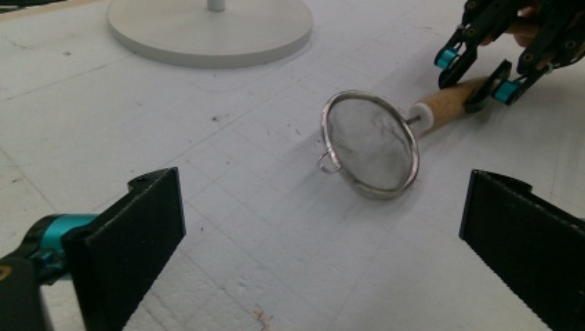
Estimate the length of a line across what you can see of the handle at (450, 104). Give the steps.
Actual size ≈ 2.2 cm
Edge pixels: (444, 90), (455, 117)
Apparent size = √((455 − 444)² + (117 − 90)²) = 29 px
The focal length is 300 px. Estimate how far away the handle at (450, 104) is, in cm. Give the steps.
Distance from the camera = focal length × actual size ÷ apparent size = 300 × 2.2 ÷ 29 = 22.8 cm
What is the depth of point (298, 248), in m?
0.151
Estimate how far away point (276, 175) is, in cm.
18.4
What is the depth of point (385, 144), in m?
0.215
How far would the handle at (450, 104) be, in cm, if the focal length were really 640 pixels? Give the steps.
Distance from the camera = focal length × actual size ÷ apparent size = 640 × 2.2 ÷ 29 = 48.6 cm
